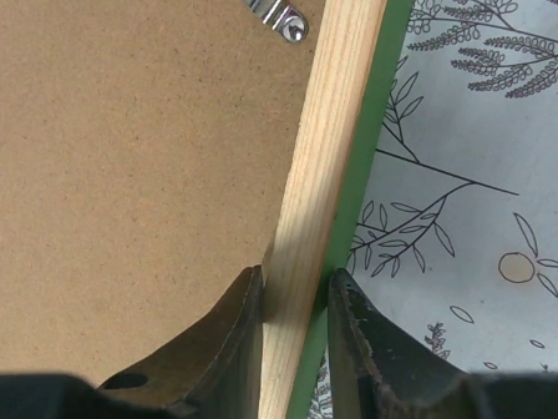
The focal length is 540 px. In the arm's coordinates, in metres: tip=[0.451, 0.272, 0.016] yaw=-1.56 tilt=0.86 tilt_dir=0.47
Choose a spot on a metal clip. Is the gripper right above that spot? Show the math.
Metal clip: at (269, 8)
Where the gripper would land: (296, 280)
Error right in the image ≈ -0.007 m
Error up in the image ≈ 0.073 m
Image right, in the arm's axes = (cos(yaw), sin(yaw)) = (cos(-1.56), sin(-1.56)) = (0.011, -1.000)
Image up, in the arm's axes = (-sin(yaw), cos(yaw)) = (1.000, 0.011)
Move = error right * image right + error up * image up = -0.007 * (0.011, -1.000) + 0.073 * (1.000, 0.011) = (0.073, 0.008) m
Target = tip + move = (0.451, 0.272) + (0.073, 0.008) = (0.524, 0.280) m
Length of the move = sqrt(0.073^2 + 0.008^2) = 0.073 m
Lined up (within 0.02 m)? 0.073 >= 0.02, so no
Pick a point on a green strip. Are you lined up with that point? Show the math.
Green strip: at (358, 151)
Where the gripper would land: (296, 280)
Error right in the image ≈ 0.017 m
Error up in the image ≈ 0.035 m
Image right, in the arm's axes = (cos(yaw), sin(yaw)) = (cos(-1.56), sin(-1.56)) = (0.011, -1.000)
Image up, in the arm's axes = (-sin(yaw), cos(yaw)) = (1.000, 0.011)
Move = error right * image right + error up * image up = 0.017 * (0.011, -1.000) + 0.035 * (1.000, 0.011) = (0.035, -0.017) m
Target = tip + move = (0.451, 0.272) + (0.035, -0.017) = (0.486, 0.255) m
Length of the move = sqrt(0.035^2 + (-0.017)^2) = 0.039 m
Lined up (within 0.02 m)? 0.039 >= 0.02, so no
